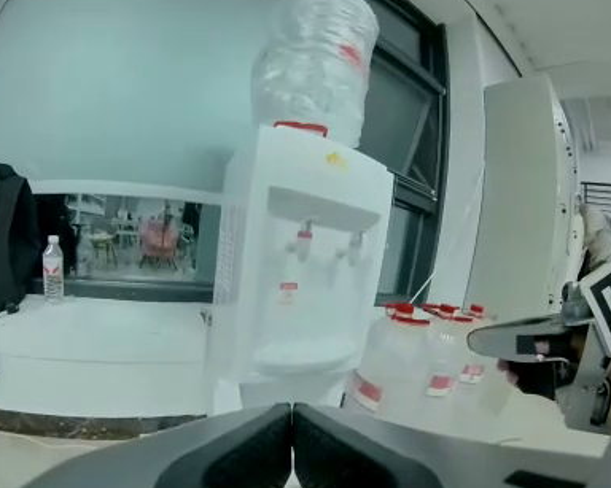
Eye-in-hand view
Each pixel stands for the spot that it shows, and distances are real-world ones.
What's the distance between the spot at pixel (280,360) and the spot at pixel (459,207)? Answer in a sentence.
The real-world distance between the spot at pixel (280,360) and the spot at pixel (459,207) is approximately 143.0 centimetres.

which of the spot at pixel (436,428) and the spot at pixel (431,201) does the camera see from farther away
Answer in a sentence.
Between the spot at pixel (436,428) and the spot at pixel (431,201), the more distant from the lens is the spot at pixel (431,201).

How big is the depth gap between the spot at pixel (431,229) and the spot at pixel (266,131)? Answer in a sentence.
Seen from the camera, the spot at pixel (431,229) lies further off than the spot at pixel (266,131) by about 111.7 centimetres.

